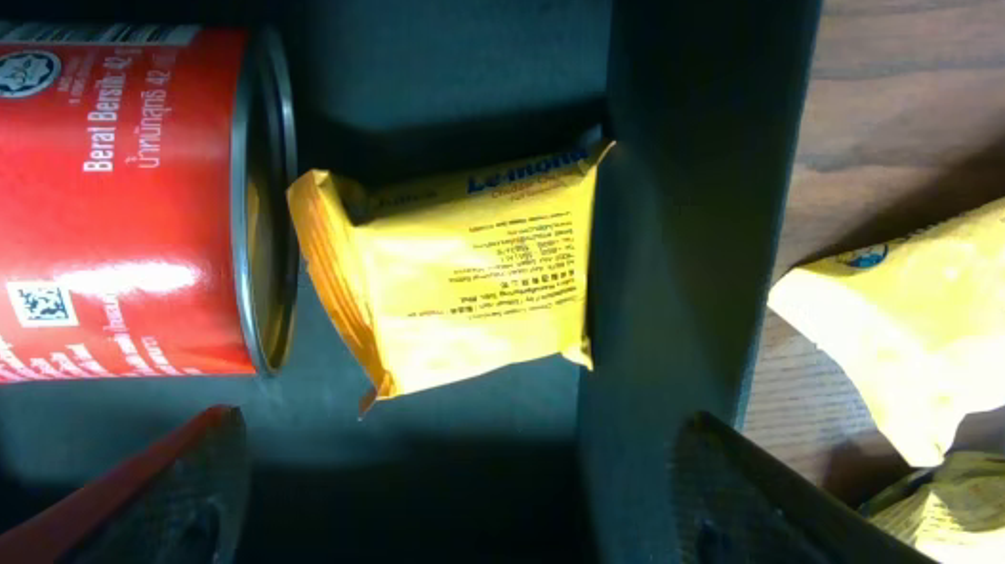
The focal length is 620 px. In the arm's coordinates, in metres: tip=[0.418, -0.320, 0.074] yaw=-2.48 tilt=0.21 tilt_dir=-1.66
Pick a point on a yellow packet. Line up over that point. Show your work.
Yellow packet: pixel (447, 258)
Spot straight below the gripper: (418, 304)
Gap right in the picture ≈ 0.006 m
Gap up in the picture ≈ 0.011 m
Picture right, in the arm's axes = (cos(yaw), sin(yaw)) = (cos(-2.48), sin(-2.48)) = (-0.789, -0.614)
Picture up, in the arm's axes = (-sin(yaw), cos(yaw)) = (0.614, -0.789)
Move = gap right × picture right + gap up × picture up = 0.006 × (-0.789, -0.614) + 0.011 × (0.614, -0.789) = (0.002, -0.012) m
Goal = tip + move = (0.418, -0.320) + (0.002, -0.012) = (0.420, -0.332) m
Length of the move = √(0.002² + (-0.012)²) = 0.012 m
Lined up before the move (within 0.02 m)? 0.012 < 0.02, so yes
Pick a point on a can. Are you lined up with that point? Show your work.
Can: pixel (71, 242)
Spot straight below the gripper: (418, 304)
Gap right in the picture ≈ -0.054 m
Gap up in the picture ≈ 0.030 m
Picture right, in the arm's axes = (cos(yaw), sin(yaw)) = (cos(-2.48), sin(-2.48)) = (-0.789, -0.614)
Picture up, in the arm's axes = (-sin(yaw), cos(yaw)) = (0.614, -0.789)
Move = gap right × picture right + gap up × picture up = -0.054 × (-0.789, -0.614) + 0.030 × (0.614, -0.789) = (0.061, 0.009) m
Goal = tip + move = (0.418, -0.320) + (0.061, 0.009) = (0.479, -0.311) m
Length of the move = √(0.061² + 0.009²) = 0.062 m
Lined up (within 0.02 m)? 0.062 ≥ 0.02, so no
